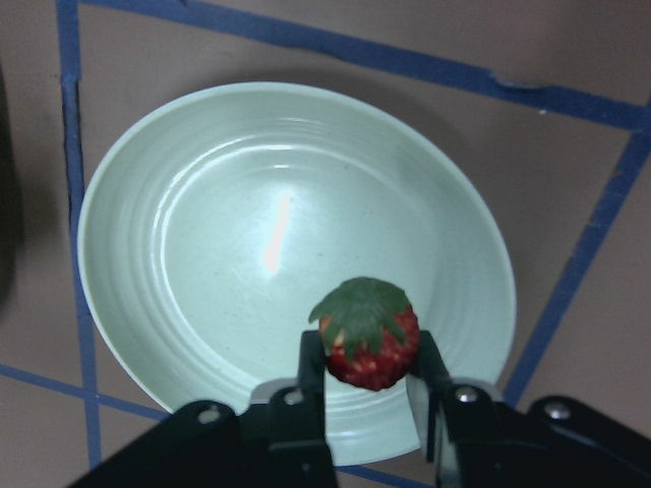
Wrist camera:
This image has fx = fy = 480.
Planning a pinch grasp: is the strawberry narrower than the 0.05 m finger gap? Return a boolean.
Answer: true
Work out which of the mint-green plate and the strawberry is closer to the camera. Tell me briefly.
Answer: The strawberry is in front.
